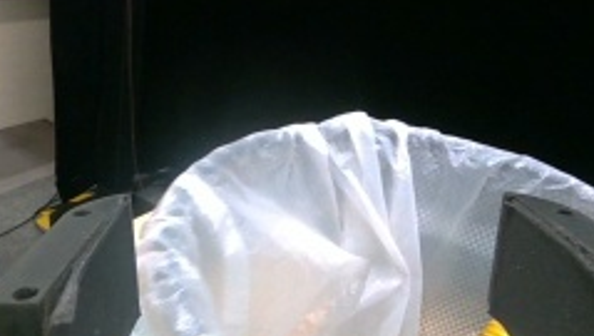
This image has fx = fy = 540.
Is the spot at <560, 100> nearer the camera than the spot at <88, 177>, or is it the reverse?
the spot at <560, 100>
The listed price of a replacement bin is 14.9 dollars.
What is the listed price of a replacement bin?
The listed price of a replacement bin is 14.9 dollars.
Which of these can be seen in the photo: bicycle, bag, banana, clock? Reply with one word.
Bag
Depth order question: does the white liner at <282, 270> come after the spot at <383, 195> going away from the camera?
nope
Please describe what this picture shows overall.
A rounded container lined with a thin, translucent white plastic bag sits in front of a black backdrop. Two dark gripper fingers reach in from the left and right edges. Some grey floor and a pale wall show at the far left.
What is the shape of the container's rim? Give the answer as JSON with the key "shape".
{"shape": "rounded"}
